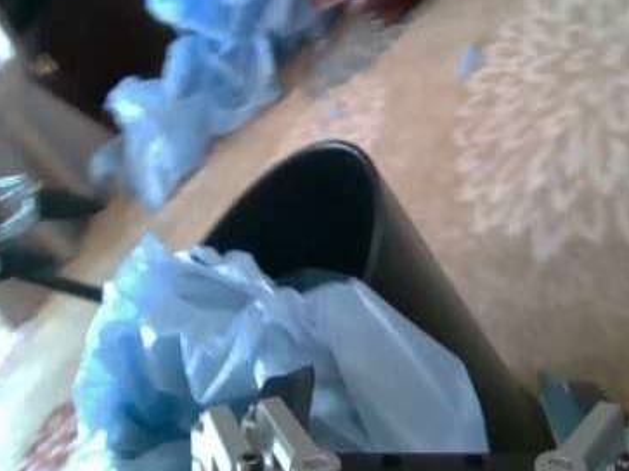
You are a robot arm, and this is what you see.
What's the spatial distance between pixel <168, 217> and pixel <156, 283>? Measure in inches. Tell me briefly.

Around 41.9 inches, point to point.

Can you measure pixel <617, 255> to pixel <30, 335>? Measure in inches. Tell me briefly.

Somewhere around 64.5 inches.

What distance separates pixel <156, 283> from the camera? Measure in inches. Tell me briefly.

Roughly 14.4 inches.

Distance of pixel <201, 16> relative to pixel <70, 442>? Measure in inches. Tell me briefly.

~29.5 inches

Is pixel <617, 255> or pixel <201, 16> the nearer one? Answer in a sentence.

That would be pixel <617, 255>.

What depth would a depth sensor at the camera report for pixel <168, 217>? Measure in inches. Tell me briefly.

About 55.1 inches from the camera.

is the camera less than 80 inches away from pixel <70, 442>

Yep.

